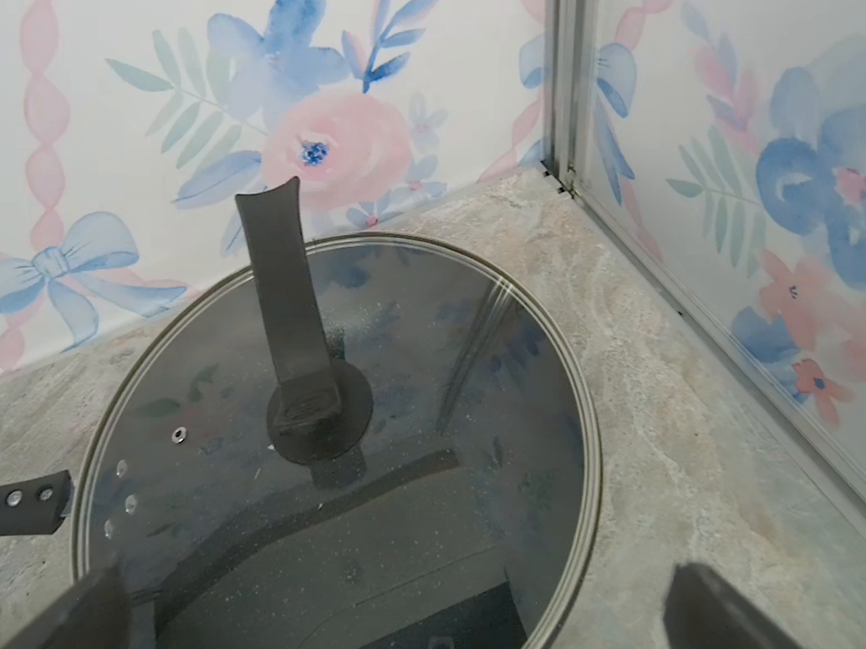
Operator: Measure the gap from the fingertips to the lid handle seen at <331, 387>. (in centimetres)
Robot: 23.0 cm.
